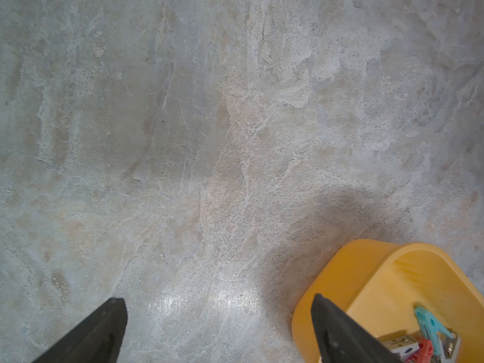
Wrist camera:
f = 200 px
Estimate the camera's range to the red clothespin located at x=426, y=349. Tell me briefly.
Answer: Roughly 9.1 inches from the viewpoint.
wrist view, how much up or down to line the jaws with the red clothespin located at x=426, y=349? Tell me briefly.
Answer: Roughly 6.7 inches down.
Tell me whether the red clothespin located at x=426, y=349 sits left of the fingers.
Answer: no
